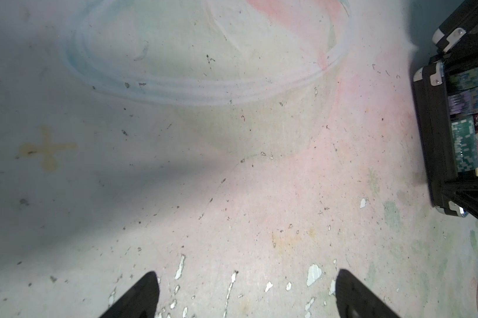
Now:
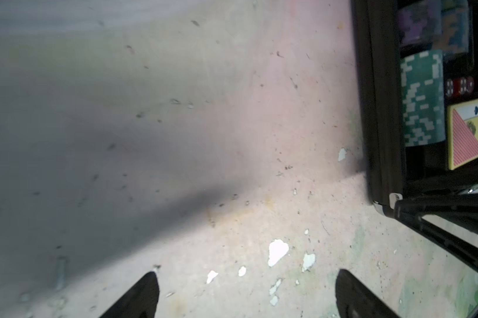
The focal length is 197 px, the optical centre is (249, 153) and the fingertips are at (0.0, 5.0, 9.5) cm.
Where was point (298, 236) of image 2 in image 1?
[329, 264]
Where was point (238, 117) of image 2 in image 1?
[298, 168]
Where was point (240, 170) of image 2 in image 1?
[296, 206]
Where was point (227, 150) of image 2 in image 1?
[289, 190]
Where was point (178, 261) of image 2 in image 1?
[249, 270]
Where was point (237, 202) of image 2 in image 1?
[291, 230]
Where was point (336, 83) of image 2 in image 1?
[362, 150]
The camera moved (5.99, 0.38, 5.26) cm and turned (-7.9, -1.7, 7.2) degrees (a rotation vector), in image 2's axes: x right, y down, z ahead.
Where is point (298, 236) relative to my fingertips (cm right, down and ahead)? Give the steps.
Match in image 1: (329, 264)
Lens distortion: small
Without the rotation = (329, 264) rotated by (7.9, 1.7, -7.2) degrees = (342, 221)
Parallax in x = 342 - 298 = 44 px
Pixels from centre = 342 - 249 = 93 px
Depth = (focal length * move right - pixels from centre * move ahead) / parallax = (197 * 5.99 - 93 * 5.26) / 44 = (1180.03 - 489.18) / 44 = 690.85 / 44 = 15.7 cm
Right of the camera ≈ 3.9 cm
Down from the camera ≈ 6.2 cm
Offset = (right, down, depth) - fingertips = (3.9, 6.2, 15.7) - (0.0, 5.0, 9.5) = (3.9, 1.2, 6.2) cm
Is that point where the fingertips would close? no
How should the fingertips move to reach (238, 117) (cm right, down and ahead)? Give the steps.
Match in image 1: (298, 168)
Lens distortion: small
Without the rotation = (298, 168) rotated by (7.9, 1.7, -7.2) degrees = (304, 134)
Parallax in x = 304 - 238 = 66 px
Pixels from centre = 304 - 249 = 55 px
Depth = (focal length * move right - pixels from centre * move ahead) / parallax = (197 * 5.99 - 55 * 5.26) / 66 = (1180.03 - 289.3) / 66 = 890.73 / 66 = 13.5 cm
Right of the camera ≈ -0.8 cm
Down from the camera ≈ -2.3 cm
Offset = (right, down, depth) - fingertips = (-0.8, -2.3, 13.5) - (0.0, 5.0, 9.5) = (-0.8, -7.3, 4.0) cm
Is that point where the fingertips would close? no
